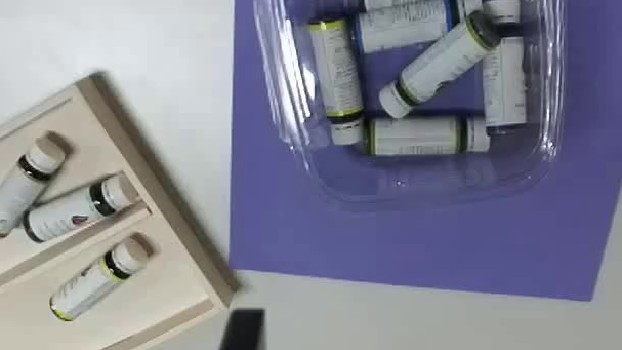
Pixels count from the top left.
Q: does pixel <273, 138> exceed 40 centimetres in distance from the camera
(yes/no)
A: yes
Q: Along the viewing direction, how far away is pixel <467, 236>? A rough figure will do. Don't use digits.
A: fifty-two centimetres
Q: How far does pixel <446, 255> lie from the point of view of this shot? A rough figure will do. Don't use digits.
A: fifty-two centimetres
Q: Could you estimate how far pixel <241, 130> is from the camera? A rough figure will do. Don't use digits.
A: fifty-one centimetres
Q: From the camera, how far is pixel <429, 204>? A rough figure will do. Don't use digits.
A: forty-nine centimetres
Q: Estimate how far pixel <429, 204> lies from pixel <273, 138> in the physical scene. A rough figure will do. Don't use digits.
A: eleven centimetres
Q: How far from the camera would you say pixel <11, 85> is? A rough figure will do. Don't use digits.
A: fifty-one centimetres
